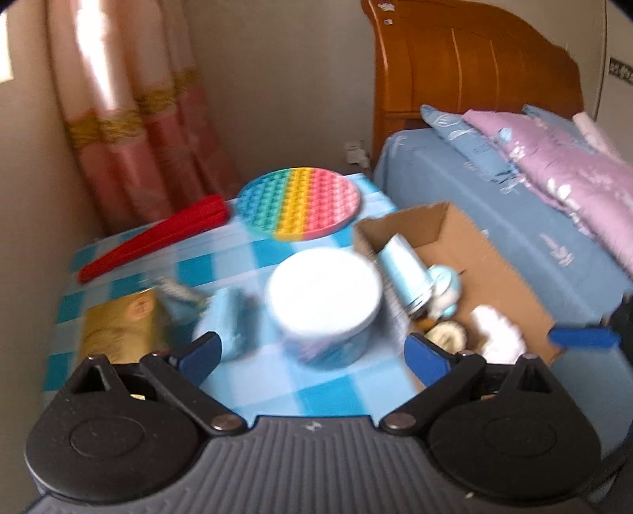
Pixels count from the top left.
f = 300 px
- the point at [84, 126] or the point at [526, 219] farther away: point at [526, 219]
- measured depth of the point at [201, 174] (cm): 72
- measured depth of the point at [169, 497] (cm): 3
